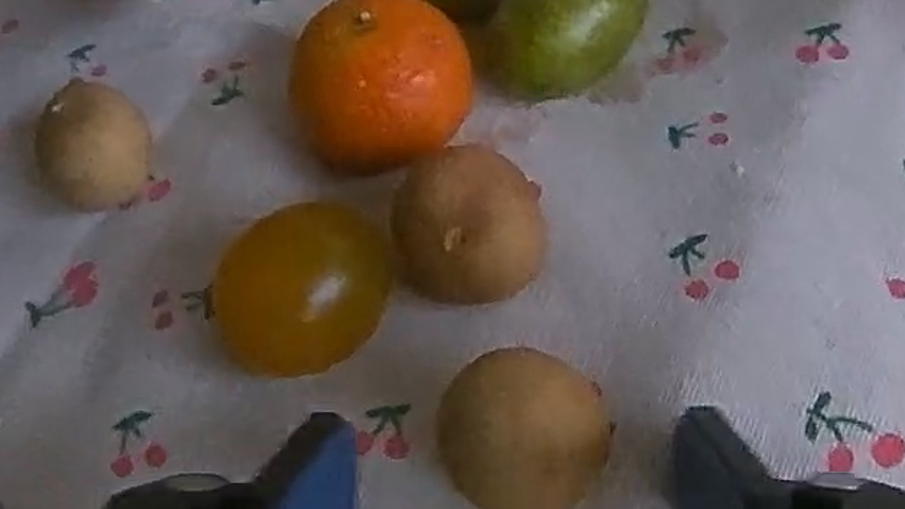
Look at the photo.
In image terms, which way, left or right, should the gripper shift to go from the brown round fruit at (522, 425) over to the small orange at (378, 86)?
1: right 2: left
2: left
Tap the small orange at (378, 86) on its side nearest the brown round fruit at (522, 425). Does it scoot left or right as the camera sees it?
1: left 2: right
1: left
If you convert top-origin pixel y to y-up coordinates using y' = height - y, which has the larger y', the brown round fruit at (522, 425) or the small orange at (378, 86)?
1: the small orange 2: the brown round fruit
1: the small orange
